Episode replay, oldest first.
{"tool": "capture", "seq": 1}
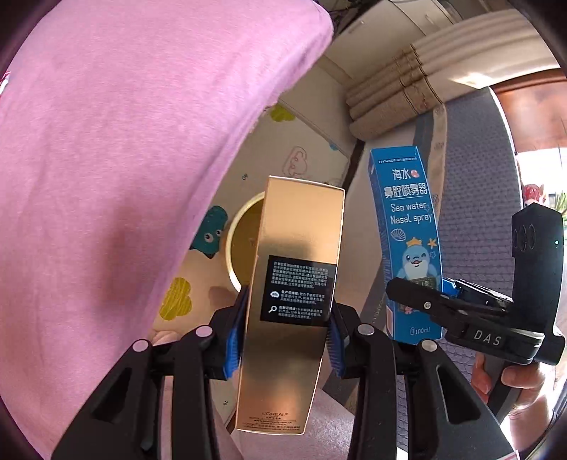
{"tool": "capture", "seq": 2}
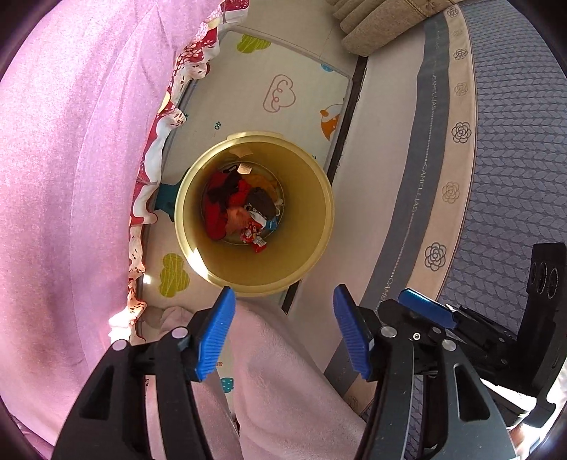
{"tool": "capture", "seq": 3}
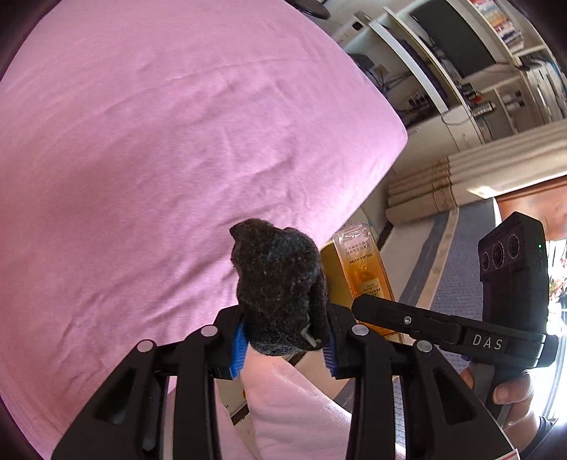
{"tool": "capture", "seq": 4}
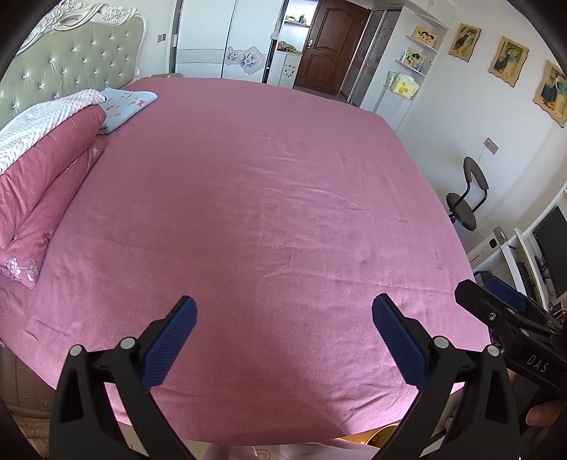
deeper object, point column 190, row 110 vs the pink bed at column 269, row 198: point column 190, row 110
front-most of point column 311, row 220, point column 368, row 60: point column 311, row 220
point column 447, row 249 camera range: 0.72 m
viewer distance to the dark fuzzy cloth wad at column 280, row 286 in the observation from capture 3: 0.07 m
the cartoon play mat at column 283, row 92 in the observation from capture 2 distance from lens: 0.56 m
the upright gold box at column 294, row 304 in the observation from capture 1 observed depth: 0.09 m
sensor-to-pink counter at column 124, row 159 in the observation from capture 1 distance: 0.14 m
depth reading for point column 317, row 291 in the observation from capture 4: 0.50 m
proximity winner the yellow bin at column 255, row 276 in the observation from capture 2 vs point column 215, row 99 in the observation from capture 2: the yellow bin at column 255, row 276 in the observation from capture 2
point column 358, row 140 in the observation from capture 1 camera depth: 0.95 m
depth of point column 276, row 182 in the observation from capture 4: 0.69 m
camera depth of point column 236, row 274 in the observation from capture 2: 0.43 m
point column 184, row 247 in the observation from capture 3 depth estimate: 0.25 m
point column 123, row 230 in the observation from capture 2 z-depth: 0.24 m
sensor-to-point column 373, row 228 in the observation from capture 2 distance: 0.42 m
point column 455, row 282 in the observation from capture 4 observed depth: 0.62 m
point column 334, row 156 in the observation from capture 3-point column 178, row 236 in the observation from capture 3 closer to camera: point column 178, row 236 in the observation from capture 3
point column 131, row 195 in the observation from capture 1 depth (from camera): 0.15 m
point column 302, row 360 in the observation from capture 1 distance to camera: 0.09 m
